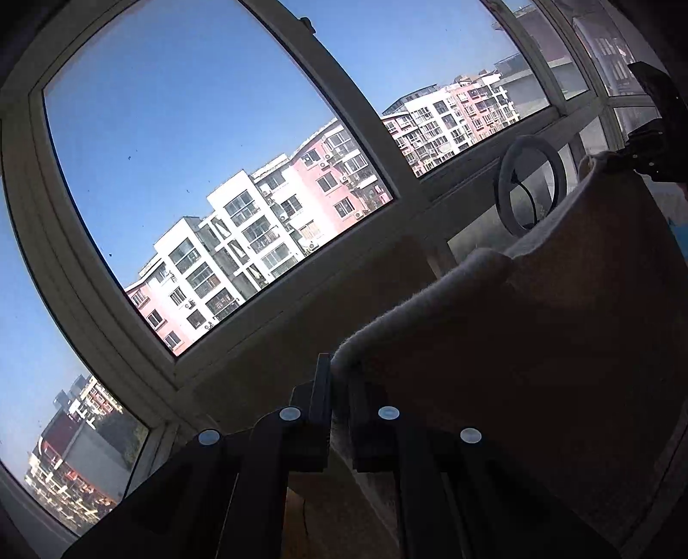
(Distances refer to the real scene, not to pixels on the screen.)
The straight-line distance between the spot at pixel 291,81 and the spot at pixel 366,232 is 13.6 in.
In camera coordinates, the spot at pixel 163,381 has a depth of 17.3 in.
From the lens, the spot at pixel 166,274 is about 16.7 in away.
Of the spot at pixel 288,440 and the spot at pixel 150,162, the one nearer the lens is the spot at pixel 288,440.
